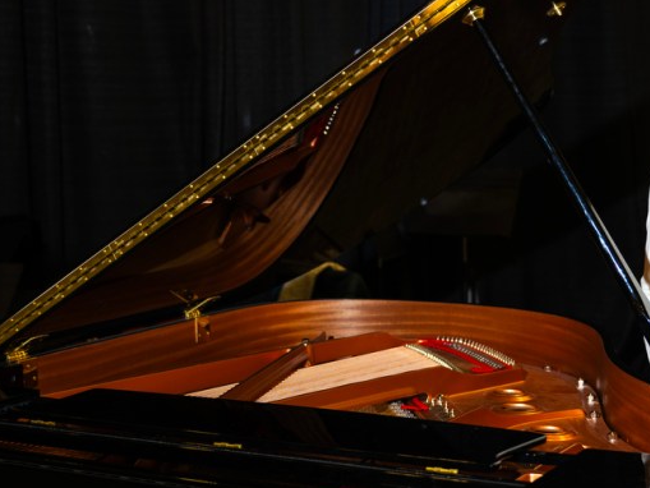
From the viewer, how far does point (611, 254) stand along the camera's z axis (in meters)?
1.93

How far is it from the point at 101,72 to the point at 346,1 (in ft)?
3.59

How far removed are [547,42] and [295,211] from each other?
0.59 metres

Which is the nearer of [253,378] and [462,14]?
[462,14]

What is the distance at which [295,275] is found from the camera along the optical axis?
9.31 ft

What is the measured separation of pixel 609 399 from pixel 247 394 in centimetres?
67

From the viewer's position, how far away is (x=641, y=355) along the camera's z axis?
459 centimetres

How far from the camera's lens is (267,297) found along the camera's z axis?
17.1ft

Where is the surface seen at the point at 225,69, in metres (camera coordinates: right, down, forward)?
(-0.39, -0.68, 5.25)

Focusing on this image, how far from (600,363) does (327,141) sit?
0.67 metres

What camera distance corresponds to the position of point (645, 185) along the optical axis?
6384mm

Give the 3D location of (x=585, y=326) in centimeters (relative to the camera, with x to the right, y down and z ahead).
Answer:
(53, 17, 270)

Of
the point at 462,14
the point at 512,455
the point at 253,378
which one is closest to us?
the point at 512,455

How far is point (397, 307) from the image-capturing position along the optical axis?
3.10m

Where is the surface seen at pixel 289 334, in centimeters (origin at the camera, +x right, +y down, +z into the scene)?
(-8, 20, 301)

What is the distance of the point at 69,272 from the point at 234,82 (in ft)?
10.4

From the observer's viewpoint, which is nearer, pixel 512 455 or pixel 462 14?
pixel 512 455

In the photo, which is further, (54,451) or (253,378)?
(253,378)

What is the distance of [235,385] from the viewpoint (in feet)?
8.65

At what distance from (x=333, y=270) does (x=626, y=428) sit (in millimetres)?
2732

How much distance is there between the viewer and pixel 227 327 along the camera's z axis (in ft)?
9.45

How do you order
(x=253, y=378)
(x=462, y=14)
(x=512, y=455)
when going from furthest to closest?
1. (x=253, y=378)
2. (x=462, y=14)
3. (x=512, y=455)

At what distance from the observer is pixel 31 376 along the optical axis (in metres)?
2.36
